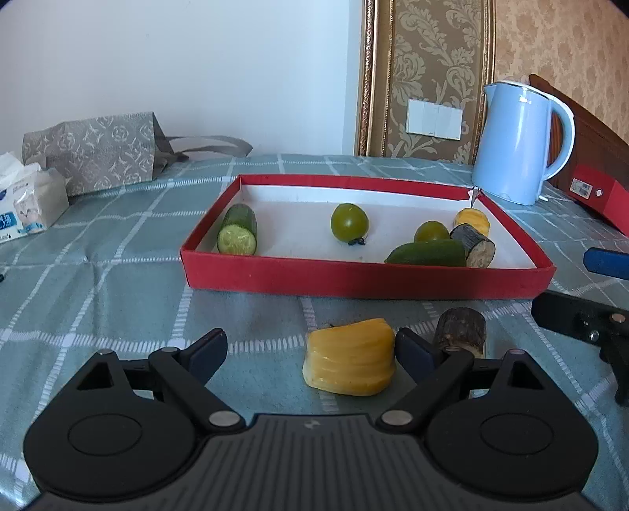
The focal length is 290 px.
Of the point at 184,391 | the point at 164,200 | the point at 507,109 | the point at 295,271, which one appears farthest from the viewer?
the point at 507,109

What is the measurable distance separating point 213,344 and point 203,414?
0.193 ft

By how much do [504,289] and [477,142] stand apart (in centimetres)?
69.4

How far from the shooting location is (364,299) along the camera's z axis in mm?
212

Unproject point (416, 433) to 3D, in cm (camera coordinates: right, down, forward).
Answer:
(2.5, 4.1, 5.8)

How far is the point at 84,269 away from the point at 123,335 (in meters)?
0.115

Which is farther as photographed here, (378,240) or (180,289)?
(378,240)

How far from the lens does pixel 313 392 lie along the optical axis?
0.146 metres

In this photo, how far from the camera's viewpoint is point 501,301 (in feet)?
0.695

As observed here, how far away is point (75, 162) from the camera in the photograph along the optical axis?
1.159 ft

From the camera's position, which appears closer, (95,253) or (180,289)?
(180,289)

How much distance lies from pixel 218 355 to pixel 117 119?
44.0cm

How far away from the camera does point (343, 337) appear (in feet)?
0.461

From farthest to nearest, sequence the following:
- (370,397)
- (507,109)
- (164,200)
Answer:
1. (507,109)
2. (164,200)
3. (370,397)

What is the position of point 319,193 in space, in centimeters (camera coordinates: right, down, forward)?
(1.1, -8.3, 35.4)

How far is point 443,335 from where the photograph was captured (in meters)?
0.149

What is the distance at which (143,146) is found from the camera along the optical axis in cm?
39.6

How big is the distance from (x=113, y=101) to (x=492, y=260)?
87.3 cm

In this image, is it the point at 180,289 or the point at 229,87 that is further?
the point at 229,87

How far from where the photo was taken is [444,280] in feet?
0.646

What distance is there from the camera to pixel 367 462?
47mm

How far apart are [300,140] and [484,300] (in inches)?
25.41

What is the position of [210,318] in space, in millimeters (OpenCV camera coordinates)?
(-68, 38, 189)
